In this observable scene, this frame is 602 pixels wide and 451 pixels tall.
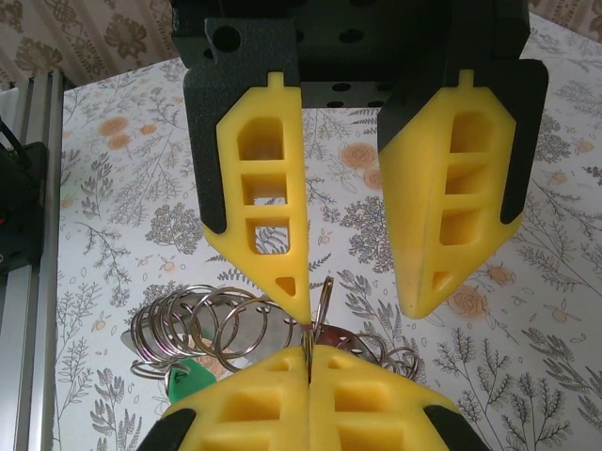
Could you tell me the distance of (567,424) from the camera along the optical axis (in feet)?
0.74

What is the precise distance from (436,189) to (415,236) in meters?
0.02

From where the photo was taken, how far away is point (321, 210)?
355mm

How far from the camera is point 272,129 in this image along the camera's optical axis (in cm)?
9.0

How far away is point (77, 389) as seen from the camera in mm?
272

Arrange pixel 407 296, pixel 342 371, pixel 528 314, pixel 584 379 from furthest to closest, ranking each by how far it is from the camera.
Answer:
pixel 528 314
pixel 584 379
pixel 407 296
pixel 342 371

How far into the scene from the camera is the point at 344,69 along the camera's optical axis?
119mm

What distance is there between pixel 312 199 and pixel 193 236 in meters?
0.12

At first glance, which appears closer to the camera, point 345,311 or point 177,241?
point 345,311

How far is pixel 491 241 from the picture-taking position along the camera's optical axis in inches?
3.80

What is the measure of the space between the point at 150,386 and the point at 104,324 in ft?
0.24

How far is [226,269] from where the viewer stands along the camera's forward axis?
1.066 ft

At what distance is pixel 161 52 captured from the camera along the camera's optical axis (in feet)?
2.14

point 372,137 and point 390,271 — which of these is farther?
point 372,137

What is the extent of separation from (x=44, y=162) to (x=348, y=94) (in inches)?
18.38

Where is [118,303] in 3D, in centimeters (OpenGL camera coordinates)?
(-16.0, -6.7, -31.5)

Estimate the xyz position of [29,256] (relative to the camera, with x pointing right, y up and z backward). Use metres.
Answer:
(-0.264, -0.030, -0.350)

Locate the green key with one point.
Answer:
(188, 387)
